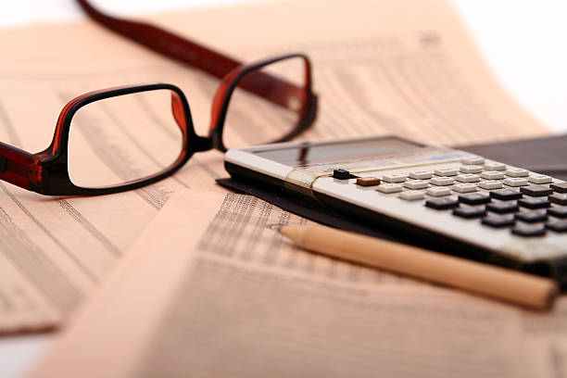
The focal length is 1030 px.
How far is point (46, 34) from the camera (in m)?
0.481
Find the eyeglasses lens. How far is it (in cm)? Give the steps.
Pixel: (125, 138)
Endpoints: (69, 164), (183, 113)
Size in pixels = sqrt((183 - 69)^2 + (164 - 113)^2) = 125 px
Real size: about 4.6 cm
Distance = focal length * real size / size in pixels = 1030 * 4.6 / 125 = 37.9 cm
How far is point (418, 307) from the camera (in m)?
0.257
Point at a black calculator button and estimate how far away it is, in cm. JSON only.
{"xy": [506, 194], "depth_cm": 29.5}
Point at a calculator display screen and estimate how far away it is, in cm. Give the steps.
Pixel: (337, 150)
Endpoints: (252, 152), (421, 144)
Size in pixels = sqrt((421 - 252)^2 + (152 - 144)^2) = 169 px
Real size: about 5.8 cm
Distance = focal length * real size / size in pixels = 1030 * 5.8 / 169 = 35.3 cm
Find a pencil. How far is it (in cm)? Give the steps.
Pixel: (426, 265)
Endpoints: (282, 229), (554, 296)
Size in pixels = sqrt((554 - 282)^2 + (296 - 229)^2) = 280 px
Real size: about 7.2 cm
Distance = focal length * real size / size in pixels = 1030 * 7.2 / 280 = 26.5 cm
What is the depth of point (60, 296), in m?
0.265
